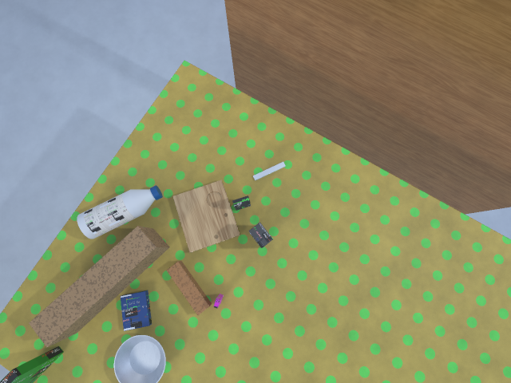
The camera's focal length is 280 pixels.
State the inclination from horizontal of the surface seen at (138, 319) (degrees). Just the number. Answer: 0
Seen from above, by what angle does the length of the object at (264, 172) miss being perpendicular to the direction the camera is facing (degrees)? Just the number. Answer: 26
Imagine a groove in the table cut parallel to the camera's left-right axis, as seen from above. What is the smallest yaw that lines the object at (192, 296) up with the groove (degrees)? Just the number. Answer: 52
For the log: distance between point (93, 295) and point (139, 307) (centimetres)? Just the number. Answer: 10
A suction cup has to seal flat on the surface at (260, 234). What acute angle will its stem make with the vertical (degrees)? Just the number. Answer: 0
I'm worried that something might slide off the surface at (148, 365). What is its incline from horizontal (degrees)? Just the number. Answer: 0
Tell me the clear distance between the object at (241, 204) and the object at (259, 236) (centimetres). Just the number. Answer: 5
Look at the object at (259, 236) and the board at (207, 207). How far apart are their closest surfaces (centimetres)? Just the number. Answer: 2
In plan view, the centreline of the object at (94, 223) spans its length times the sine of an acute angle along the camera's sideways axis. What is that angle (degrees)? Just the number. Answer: 64
